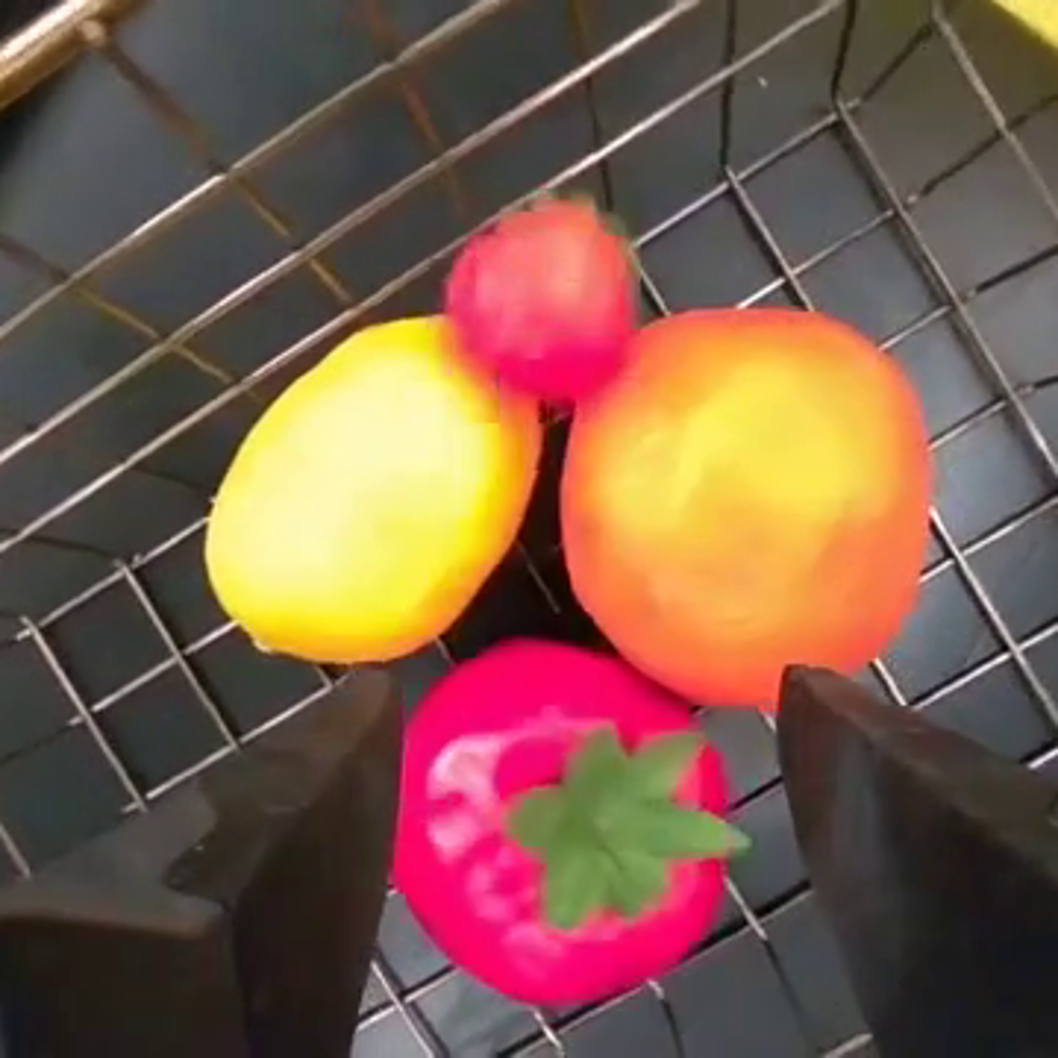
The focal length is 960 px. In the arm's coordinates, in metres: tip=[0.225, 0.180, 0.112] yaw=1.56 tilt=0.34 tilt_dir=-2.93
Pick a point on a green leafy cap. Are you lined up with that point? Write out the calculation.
Green leafy cap: pixel (559, 833)
Going straight down, the gripper lands at: (593, 634)
Error right in the picture: about -0.007 m
Error up in the picture: about -0.033 m
Picture right, in the arm's axes = (cos(yaw), sin(yaw)) = (cos(1.56), sin(1.56)) = (0.011, 1.000)
Picture up, in the arm's axes = (-sin(yaw), cos(yaw)) = (-1.000, 0.011)
Move = error right * picture right + error up * picture up = -0.007 * (0.011, 1.000) + (-0.033) * (-1.000, 0.011) = (0.033, -0.007) m
New position = tip + move = (0.225, 0.180) + (0.033, -0.007) = (0.258, 0.173) m
Length of the move = sqrt(0.033^2 + (-0.007)^2) = 0.034 m
Lined up (within 0.02 m)? 0.034 >= 0.02, so no
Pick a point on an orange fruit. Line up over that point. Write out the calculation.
Orange fruit: pixel (750, 501)
Going straight down, the gripper lands at: (593, 634)
Error right in the picture: about 0.026 m
Error up in the picture: about 0.024 m
Picture right, in the arm's axes = (cos(yaw), sin(yaw)) = (cos(1.56), sin(1.56)) = (0.011, 1.000)
Picture up, in the arm's axes = (-sin(yaw), cos(yaw)) = (-1.000, 0.011)
Move = error right * picture right + error up * picture up = 0.026 * (0.011, 1.000) + 0.024 * (-1.000, 0.011) = (-0.024, 0.026) m
New position = tip + move = (0.225, 0.180) + (-0.024, 0.026) = (0.201, 0.206) m
Length of the move = sqrt((-0.024)^2 + 0.026^2) = 0.035 m
Lined up before the move (within 0.02 m)? 0.035 >= 0.02, so no
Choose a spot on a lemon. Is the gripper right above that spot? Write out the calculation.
Lemon: pixel (368, 489)
Going straight down, the gripper lands at: (593, 634)
Error right in the picture: about -0.041 m
Error up in the picture: about 0.028 m
Picture right, in the arm's axes = (cos(yaw), sin(yaw)) = (cos(1.56), sin(1.56)) = (0.011, 1.000)
Picture up, in the arm's axes = (-sin(yaw), cos(yaw)) = (-1.000, 0.011)
Move = error right * picture right + error up * picture up = -0.041 * (0.011, 1.000) + 0.028 * (-1.000, 0.011) = (-0.028, -0.041) m
New position = tip + move = (0.225, 0.180) + (-0.028, -0.041) = (0.197, 0.139) m
Length of the move = sqrt((-0.028)^2 + (-0.041)^2) = 0.050 m
Lined up (within 0.02 m)? 0.050 >= 0.02, so no
